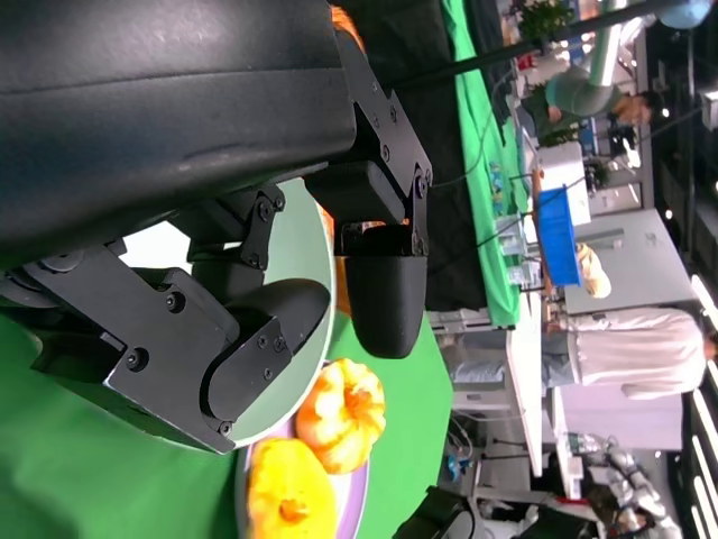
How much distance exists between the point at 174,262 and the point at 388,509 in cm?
42.8

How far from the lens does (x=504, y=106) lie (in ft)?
4.31

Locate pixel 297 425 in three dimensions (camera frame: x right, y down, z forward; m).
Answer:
(-0.061, 0.137, 0.391)

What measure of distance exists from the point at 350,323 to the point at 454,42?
26.87 inches

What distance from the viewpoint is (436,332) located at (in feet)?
4.23

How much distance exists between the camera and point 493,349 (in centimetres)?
145.9

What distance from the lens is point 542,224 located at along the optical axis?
3.886 feet

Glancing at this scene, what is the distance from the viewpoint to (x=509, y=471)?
349.9 centimetres

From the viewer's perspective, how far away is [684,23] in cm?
145.9

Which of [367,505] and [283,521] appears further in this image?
[367,505]

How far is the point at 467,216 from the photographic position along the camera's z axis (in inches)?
42.92

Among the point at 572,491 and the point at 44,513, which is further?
the point at 572,491

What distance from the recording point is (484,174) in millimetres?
1070

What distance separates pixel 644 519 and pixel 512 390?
144.3cm

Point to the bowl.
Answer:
[309, 240]

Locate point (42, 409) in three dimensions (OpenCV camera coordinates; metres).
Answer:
(-0.175, 0.075, 0.235)

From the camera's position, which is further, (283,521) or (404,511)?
(404,511)

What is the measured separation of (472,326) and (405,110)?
605 millimetres
